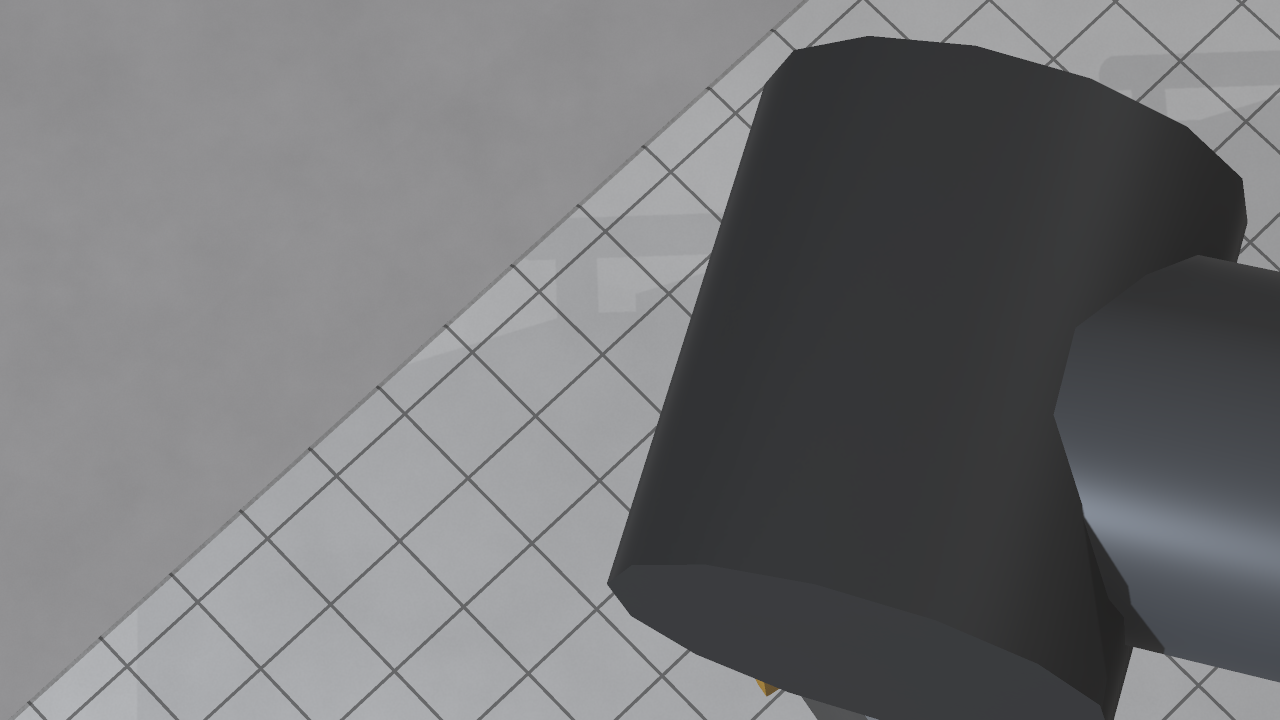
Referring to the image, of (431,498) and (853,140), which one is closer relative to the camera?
(853,140)

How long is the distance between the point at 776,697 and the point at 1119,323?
583 millimetres

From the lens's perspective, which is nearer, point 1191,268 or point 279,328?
point 1191,268

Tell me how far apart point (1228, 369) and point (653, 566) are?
0.096 meters

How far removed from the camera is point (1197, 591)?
542mm

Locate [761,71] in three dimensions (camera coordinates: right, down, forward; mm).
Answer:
(42, -99, 1181)

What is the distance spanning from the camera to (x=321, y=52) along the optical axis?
1.850 m

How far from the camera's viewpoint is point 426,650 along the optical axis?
112.2 cm

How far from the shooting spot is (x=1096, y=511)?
0.542 meters

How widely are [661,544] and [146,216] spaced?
51.33 inches

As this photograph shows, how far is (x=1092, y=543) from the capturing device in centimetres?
54.5

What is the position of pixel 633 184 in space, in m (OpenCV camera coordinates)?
(-0.002, -0.059, 1.169)

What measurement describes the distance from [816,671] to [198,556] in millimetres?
572

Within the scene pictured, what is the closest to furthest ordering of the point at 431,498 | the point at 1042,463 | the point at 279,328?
the point at 1042,463
the point at 431,498
the point at 279,328

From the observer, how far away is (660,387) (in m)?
1.148

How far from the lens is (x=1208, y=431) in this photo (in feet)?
1.759

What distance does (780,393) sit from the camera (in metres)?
0.546

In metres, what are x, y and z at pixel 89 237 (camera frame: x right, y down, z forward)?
(-0.290, -0.065, 1.820)

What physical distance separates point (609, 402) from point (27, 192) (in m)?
0.757

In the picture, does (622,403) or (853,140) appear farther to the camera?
(622,403)

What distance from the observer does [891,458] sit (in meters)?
0.536

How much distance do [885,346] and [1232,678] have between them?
1.992 ft

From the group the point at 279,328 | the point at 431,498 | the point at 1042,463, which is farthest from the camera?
the point at 279,328
